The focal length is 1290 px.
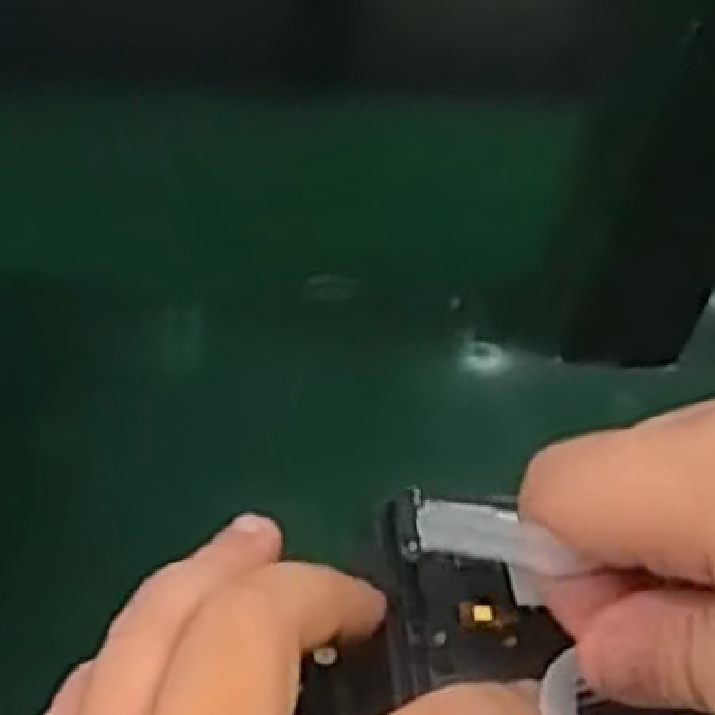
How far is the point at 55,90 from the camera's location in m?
0.609

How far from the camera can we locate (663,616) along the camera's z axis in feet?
0.758

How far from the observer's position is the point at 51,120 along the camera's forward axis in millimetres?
606

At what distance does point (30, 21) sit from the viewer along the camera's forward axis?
0.606 m

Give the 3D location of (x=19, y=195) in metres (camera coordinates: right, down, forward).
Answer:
(-0.158, -0.076, 0.591)

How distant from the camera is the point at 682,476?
0.720 ft

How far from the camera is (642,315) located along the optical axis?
0.404 m

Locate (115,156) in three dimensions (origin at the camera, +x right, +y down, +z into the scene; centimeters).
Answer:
(-11.8, -9.8, 62.2)

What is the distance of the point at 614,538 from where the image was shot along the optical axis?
0.229 meters

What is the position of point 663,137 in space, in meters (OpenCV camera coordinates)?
(0.081, -0.059, 0.360)

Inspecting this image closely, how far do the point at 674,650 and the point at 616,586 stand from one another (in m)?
0.015

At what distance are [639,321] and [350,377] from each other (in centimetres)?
8.9

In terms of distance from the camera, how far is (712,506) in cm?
21.5

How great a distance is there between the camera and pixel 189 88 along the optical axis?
2.110 ft
